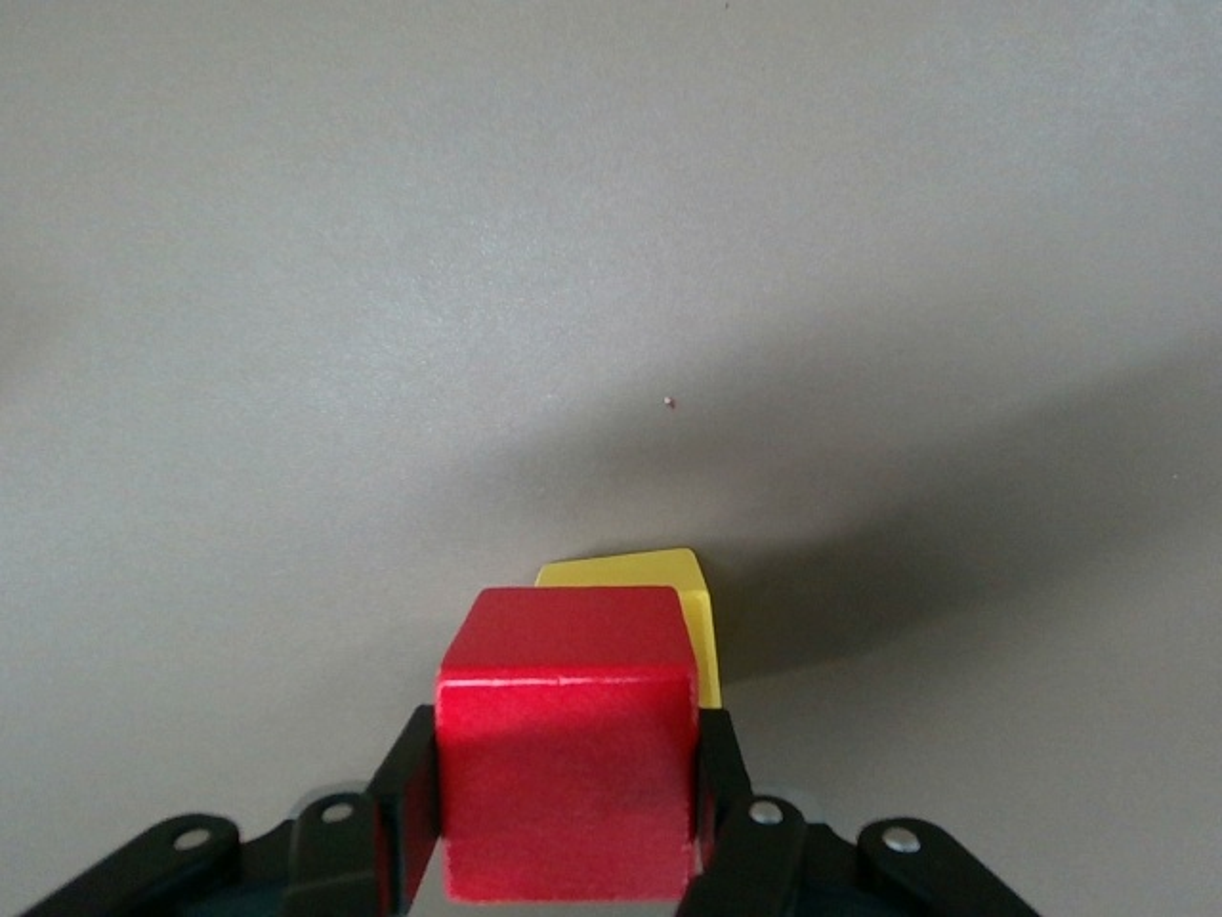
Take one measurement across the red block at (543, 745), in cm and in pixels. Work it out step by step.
Real span ≈ 4.8 cm
Opposite edges: (438, 745), (695, 745)
Span in the image = 695 - 438 = 257 px
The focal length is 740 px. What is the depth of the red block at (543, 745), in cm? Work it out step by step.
Distance from the camera = focal length * real span / span in the image = 740 * 4.8 / 257 = 13.8 cm
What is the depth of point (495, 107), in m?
0.21
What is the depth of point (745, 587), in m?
0.23
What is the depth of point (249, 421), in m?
0.23
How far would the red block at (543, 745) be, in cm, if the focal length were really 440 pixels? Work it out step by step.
Distance from the camera = focal length * real span / span in the image = 440 * 4.8 / 257 = 8.2 cm
